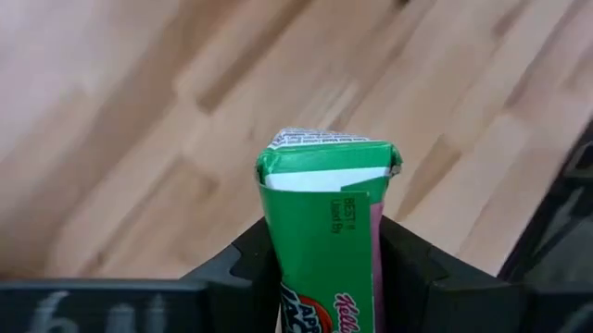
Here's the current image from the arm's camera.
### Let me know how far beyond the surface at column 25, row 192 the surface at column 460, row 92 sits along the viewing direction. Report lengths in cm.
8.3 cm.

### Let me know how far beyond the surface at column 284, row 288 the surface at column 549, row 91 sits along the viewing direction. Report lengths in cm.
27.4 cm.

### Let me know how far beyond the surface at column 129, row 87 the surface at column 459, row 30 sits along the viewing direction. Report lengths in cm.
6.8 cm.

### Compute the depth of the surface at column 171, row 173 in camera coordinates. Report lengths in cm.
Roughly 26.1 cm.

